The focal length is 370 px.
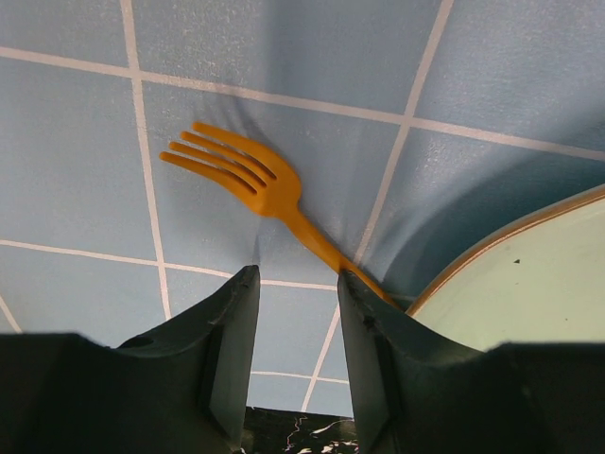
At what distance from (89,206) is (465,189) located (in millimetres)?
140

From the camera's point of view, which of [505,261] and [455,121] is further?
[505,261]

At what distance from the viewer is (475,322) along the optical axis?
15.9 cm

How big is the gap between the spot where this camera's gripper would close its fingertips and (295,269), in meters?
0.010

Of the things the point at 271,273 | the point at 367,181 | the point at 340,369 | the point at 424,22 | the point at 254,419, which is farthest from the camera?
the point at 254,419

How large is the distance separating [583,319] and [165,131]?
186mm

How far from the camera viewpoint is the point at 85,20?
0.326 ft

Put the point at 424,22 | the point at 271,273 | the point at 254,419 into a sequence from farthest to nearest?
the point at 254,419 → the point at 271,273 → the point at 424,22

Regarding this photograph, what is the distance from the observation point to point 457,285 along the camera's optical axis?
0.134 meters

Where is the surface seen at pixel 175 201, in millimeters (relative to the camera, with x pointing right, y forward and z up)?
(-48, 138, 11)

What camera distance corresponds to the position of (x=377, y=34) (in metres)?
0.098

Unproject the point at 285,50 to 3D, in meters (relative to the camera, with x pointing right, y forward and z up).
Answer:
(-0.005, 0.102, 0.050)

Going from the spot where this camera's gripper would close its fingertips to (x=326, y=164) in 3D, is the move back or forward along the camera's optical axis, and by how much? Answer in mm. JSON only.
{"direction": "back", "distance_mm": 25}

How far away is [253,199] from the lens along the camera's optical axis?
0.132m

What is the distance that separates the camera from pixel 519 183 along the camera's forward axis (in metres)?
0.125

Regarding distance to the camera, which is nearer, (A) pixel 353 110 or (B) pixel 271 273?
(A) pixel 353 110

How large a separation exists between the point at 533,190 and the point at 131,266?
0.162m

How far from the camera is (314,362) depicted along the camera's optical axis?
207mm

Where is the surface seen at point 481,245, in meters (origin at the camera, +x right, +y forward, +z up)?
(0.057, 0.117, -0.005)

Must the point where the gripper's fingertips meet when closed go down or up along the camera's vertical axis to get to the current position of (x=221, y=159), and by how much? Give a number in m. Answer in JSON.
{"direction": "up", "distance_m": 0.043}

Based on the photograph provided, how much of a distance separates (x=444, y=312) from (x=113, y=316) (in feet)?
0.524

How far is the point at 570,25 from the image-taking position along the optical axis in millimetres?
94

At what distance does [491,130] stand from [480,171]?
0.015 m

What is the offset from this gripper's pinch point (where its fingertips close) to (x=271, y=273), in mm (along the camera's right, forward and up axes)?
(-12, 12, 0)

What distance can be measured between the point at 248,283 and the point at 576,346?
3.93 inches

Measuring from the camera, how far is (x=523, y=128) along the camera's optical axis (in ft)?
0.367

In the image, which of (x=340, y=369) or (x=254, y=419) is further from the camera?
(x=254, y=419)
